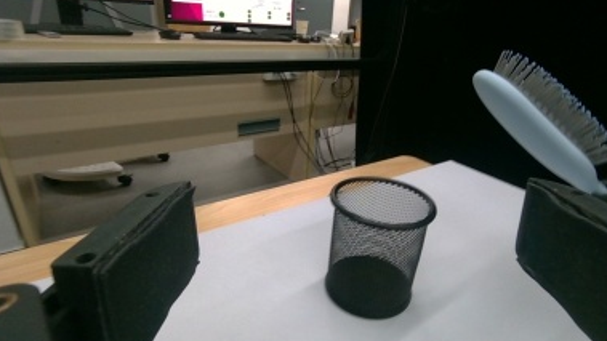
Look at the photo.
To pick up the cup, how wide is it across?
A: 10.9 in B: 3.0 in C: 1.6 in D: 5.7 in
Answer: B: 3.0 in
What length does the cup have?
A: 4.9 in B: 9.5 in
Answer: A: 4.9 in
